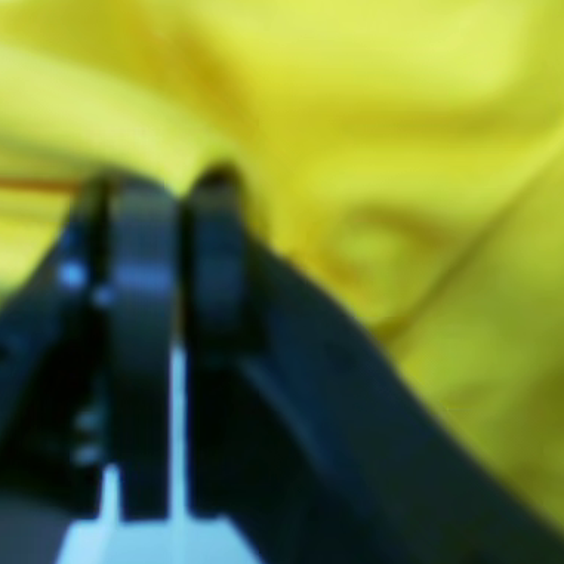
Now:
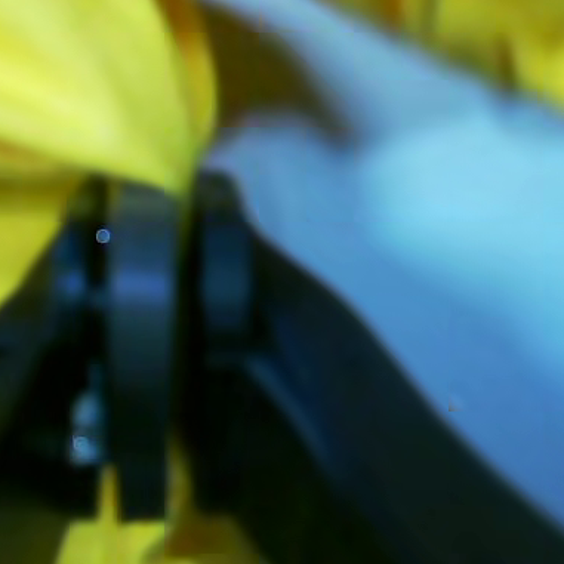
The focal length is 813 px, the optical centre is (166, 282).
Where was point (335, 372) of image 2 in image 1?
on the gripper
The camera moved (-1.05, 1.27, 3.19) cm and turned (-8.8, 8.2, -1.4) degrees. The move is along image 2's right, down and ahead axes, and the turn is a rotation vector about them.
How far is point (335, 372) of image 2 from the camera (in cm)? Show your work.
In image 1: it moves with the camera, so can't triangulate
Depth by eye ~ 7.9 cm
